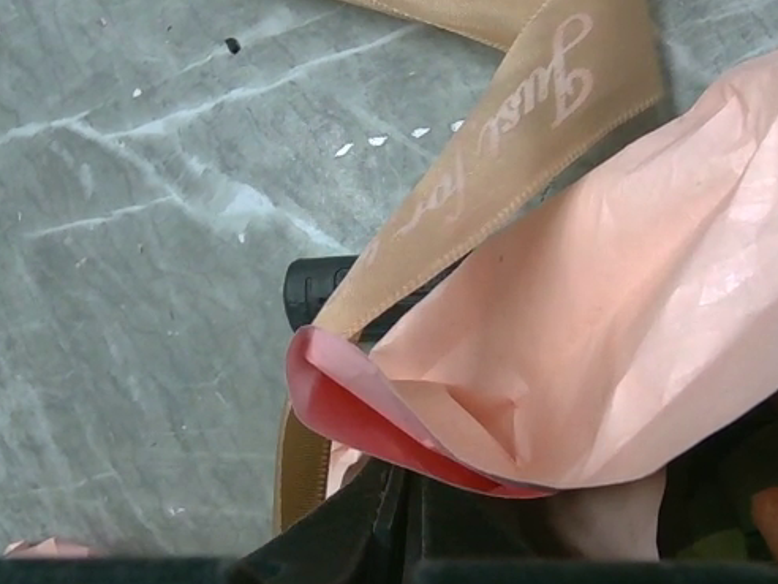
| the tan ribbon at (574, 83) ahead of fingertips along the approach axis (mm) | 34 |
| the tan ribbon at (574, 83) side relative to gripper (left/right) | right |
